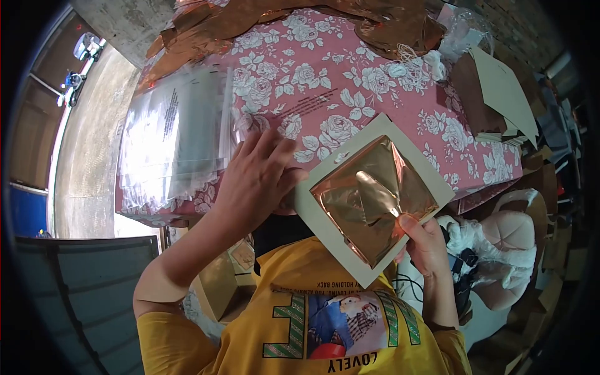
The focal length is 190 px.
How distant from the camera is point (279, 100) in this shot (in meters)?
0.285

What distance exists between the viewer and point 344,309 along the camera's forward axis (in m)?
0.183

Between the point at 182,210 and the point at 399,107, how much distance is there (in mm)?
395

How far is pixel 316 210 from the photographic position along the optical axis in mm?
244

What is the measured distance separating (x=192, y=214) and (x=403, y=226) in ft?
1.038

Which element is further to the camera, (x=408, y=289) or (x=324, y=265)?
(x=408, y=289)

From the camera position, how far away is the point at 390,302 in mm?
183

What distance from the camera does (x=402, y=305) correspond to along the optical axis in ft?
0.589

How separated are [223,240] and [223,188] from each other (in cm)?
5.8

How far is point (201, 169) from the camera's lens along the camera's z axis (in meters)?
0.269

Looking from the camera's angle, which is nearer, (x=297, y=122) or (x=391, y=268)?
(x=297, y=122)

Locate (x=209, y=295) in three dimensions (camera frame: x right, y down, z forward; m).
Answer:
(-0.443, 0.543, 0.709)

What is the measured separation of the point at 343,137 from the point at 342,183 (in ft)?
0.230

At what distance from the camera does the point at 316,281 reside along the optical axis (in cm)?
25.7

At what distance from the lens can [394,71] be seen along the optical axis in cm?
27.3

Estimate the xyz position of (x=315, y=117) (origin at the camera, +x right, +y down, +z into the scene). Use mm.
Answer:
(19, -94, 275)

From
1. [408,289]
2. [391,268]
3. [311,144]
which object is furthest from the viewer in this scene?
[408,289]

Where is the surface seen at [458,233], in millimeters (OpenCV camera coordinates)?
(545, 186, 493)

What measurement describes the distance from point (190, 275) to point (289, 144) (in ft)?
0.684

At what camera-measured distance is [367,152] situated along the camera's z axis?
0.251 metres

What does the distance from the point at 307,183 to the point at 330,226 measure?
66 millimetres

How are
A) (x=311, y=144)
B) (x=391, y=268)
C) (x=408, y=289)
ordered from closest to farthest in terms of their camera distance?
(x=311, y=144), (x=391, y=268), (x=408, y=289)

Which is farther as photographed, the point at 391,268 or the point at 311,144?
the point at 391,268
